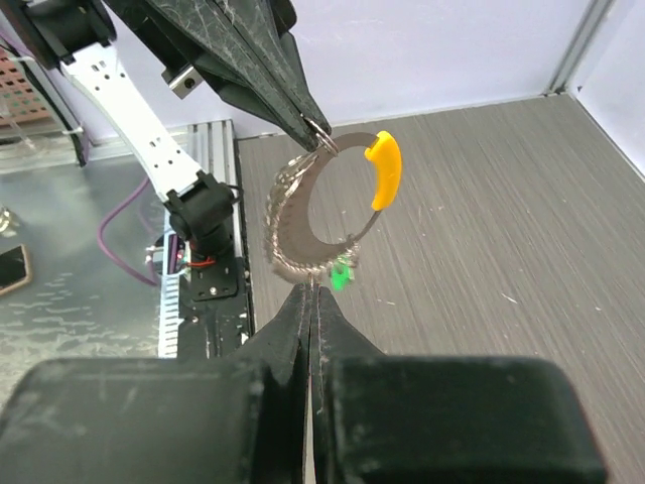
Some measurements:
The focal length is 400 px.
In terms of distance to the camera, between the spot at (73, 206) and the spot at (637, 286) the larger belongs to the spot at (73, 206).
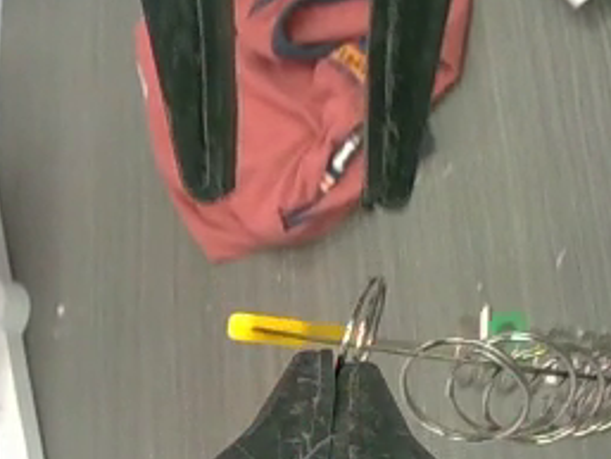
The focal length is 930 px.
In terms of distance to the camera, between the spot at (8, 162) and the spot at (555, 110) the larger belongs to the spot at (8, 162).
